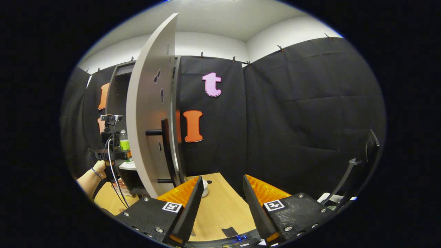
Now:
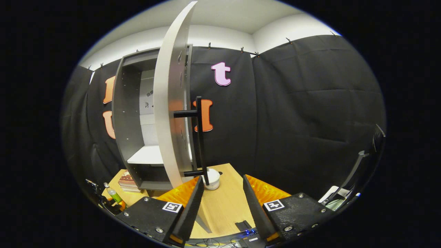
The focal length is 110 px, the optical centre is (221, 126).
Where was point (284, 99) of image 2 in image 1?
[274, 109]
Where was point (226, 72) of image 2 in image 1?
[216, 82]
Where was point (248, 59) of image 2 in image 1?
[239, 69]
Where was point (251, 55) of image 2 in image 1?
[243, 65]
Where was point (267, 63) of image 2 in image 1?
[258, 73]
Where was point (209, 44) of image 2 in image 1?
[201, 54]
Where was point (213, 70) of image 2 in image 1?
[204, 81]
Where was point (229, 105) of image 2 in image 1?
[219, 115]
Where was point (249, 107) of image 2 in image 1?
[239, 117]
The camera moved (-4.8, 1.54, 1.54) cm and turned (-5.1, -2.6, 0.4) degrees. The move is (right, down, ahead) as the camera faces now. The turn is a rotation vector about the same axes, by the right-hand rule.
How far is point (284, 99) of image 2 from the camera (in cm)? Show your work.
In image 1: (274, 109)
Lens distortion: too large to triangulate
Estimated depth: about 77.3 cm
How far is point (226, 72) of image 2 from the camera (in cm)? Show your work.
In image 1: (216, 82)
Lens distortion: too large to triangulate
Estimated depth: about 96.7 cm
